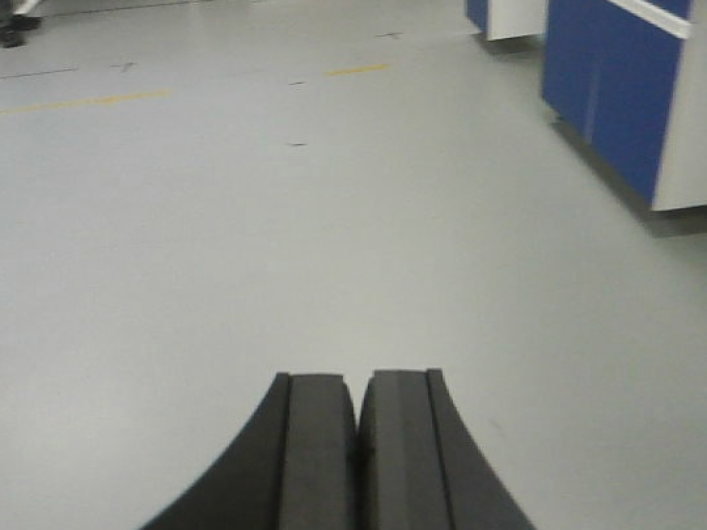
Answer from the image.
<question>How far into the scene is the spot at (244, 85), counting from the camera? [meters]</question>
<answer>about 2.821 meters</answer>
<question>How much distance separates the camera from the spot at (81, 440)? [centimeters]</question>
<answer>about 128.6 centimeters</answer>
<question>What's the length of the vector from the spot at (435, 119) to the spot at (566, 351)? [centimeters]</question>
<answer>about 124.2 centimeters</answer>
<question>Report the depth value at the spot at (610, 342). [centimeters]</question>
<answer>about 137.3 centimeters</answer>
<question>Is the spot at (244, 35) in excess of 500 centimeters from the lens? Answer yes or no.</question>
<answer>no</answer>
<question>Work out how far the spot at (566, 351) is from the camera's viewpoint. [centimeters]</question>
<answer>about 136.5 centimeters</answer>
